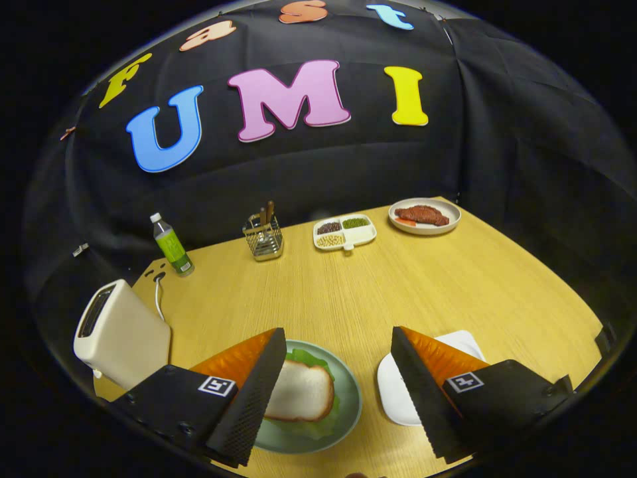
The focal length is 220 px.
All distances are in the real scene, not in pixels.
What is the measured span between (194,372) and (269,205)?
39.3cm

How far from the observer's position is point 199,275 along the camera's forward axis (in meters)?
0.521

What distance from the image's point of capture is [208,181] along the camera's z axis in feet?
2.028

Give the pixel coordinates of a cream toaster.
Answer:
[119,332]

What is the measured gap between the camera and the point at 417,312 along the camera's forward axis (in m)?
0.288

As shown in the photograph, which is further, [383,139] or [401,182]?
[401,182]

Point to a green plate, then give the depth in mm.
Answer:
(348,398), 179 mm

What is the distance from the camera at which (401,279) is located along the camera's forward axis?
1.195 feet

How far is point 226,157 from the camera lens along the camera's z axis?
1.931 feet

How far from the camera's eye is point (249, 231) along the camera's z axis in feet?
1.589

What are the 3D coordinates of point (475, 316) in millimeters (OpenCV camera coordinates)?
(228, 130, 239)

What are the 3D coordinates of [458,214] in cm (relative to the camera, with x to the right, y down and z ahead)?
(35.5, -7.8, 47.2)

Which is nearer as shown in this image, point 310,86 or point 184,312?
point 184,312

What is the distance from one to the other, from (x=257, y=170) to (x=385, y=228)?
1.400 ft

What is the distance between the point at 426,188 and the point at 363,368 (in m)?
0.730

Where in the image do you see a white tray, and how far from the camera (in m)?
[397, 391], 0.178 m

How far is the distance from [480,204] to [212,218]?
104.8cm

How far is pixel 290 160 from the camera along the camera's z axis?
0.623 metres

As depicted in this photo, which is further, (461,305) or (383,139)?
(383,139)

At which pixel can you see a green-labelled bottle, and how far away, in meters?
(172,245), 0.515 meters

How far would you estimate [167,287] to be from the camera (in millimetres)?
494
